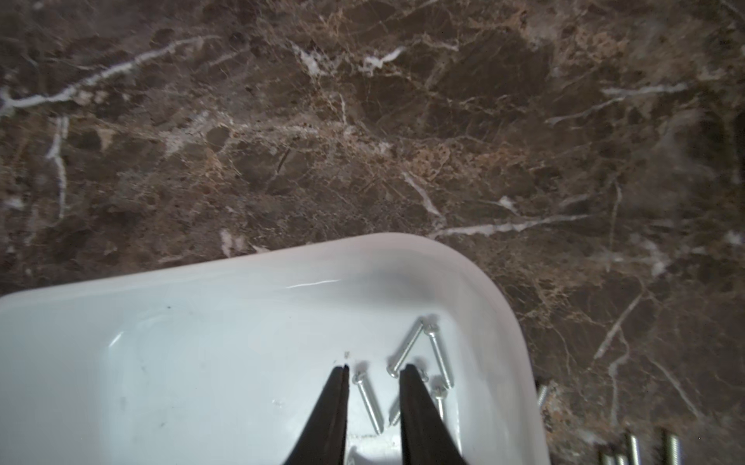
**The screw at <361, 376> sideways from the fingers: how far, in millimetres?**
left: 6

**How far is the screw at <361, 376> from where the picture was taken, in millimetres? Number only.**
158

